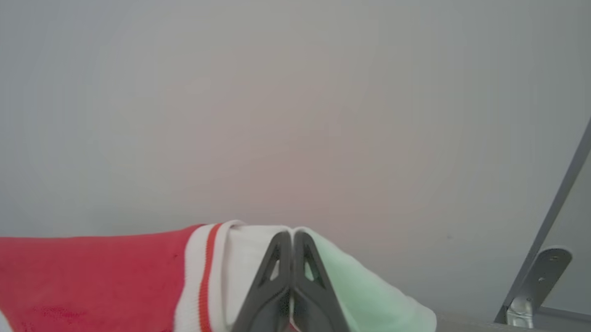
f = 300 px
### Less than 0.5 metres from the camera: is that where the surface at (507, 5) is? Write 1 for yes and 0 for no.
1

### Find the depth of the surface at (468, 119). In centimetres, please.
33.8 centimetres

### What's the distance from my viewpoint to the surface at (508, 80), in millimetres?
309 millimetres

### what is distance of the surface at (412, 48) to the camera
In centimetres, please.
31.1 centimetres

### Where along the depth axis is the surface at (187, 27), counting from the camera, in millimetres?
340 millimetres

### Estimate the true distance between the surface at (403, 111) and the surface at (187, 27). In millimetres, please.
257 millimetres

